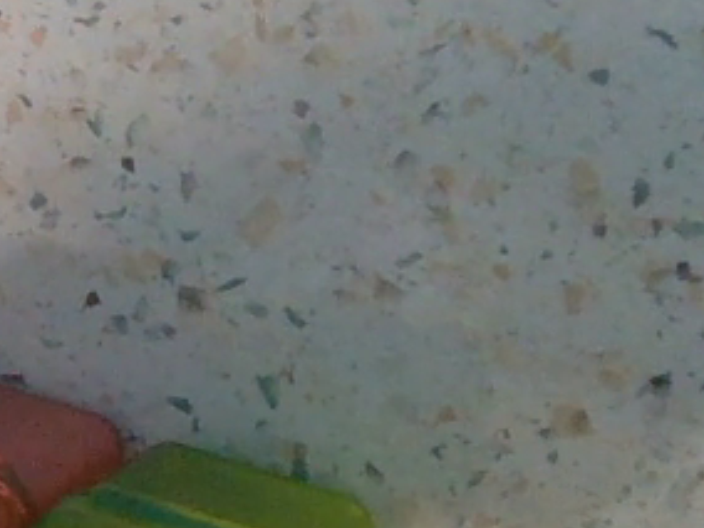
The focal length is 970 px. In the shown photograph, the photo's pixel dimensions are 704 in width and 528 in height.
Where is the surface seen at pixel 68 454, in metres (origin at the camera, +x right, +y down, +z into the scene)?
(-0.029, 0.019, 0.096)

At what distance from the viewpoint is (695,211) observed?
0.09m

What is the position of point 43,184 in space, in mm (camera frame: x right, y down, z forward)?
(-34, -9, 105)

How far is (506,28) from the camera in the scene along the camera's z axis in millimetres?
93

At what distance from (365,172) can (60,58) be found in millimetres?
35

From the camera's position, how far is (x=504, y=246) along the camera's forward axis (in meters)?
0.10

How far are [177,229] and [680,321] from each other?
51mm

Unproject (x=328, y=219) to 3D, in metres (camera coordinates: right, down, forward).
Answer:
(-0.002, -0.004, 0.099)

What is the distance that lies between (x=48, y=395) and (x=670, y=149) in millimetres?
71

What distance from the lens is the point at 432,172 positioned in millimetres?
96

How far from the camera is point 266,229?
0.10 meters

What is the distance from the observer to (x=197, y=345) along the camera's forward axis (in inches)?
4.07

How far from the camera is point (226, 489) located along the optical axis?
0.10 m

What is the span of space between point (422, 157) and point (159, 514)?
0.04 m

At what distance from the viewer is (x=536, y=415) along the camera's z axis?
0.316 ft

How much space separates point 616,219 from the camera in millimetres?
93

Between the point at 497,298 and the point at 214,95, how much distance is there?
0.04m

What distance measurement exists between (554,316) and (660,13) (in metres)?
0.03
